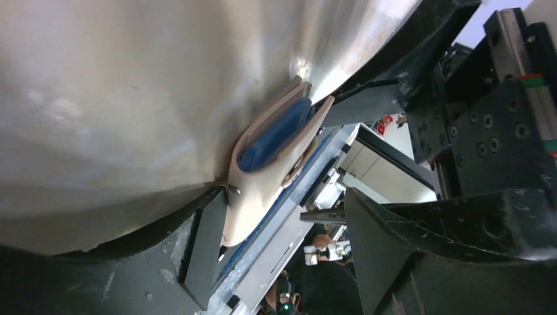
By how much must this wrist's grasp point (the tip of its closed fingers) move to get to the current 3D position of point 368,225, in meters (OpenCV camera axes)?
(0.031, 0.005, -0.048)

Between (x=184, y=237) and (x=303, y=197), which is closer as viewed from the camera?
(x=184, y=237)

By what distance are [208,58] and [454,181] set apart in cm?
14.8

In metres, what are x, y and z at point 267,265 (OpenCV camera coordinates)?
(-0.038, 0.255, 0.670)

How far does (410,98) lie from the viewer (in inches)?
7.12

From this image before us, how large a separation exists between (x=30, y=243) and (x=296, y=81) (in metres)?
0.127

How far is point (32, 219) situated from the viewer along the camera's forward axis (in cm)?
6.0

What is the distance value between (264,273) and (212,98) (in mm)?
643

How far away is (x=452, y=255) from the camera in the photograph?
0.063 metres

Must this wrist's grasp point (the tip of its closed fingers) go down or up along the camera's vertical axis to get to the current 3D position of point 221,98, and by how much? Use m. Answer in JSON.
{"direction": "up", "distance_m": 0.039}

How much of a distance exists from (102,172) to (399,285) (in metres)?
0.082

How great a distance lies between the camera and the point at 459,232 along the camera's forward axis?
4.18 inches

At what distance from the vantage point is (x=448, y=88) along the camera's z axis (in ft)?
0.507

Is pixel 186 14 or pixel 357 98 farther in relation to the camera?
pixel 357 98

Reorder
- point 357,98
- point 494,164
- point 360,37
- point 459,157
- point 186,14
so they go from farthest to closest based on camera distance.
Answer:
point 360,37
point 357,98
point 459,157
point 494,164
point 186,14

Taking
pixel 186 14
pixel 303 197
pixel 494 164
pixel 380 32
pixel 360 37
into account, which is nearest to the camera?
pixel 186 14

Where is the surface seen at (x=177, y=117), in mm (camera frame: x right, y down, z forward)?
(-31, -12, 82)

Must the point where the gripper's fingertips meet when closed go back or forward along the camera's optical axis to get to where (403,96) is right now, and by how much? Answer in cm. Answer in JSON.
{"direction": "forward", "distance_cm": 2.6}

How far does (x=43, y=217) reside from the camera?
6.2 centimetres

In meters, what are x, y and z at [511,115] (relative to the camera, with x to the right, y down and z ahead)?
(0.082, -0.015, 0.101)

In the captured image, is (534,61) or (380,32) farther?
(380,32)

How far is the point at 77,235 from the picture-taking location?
7.6 centimetres

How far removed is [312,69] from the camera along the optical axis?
0.546 feet

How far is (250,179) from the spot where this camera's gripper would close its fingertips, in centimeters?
2.4

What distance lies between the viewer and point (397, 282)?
0.251 feet

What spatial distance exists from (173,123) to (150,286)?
0.044 metres

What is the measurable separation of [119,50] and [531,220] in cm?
11.9
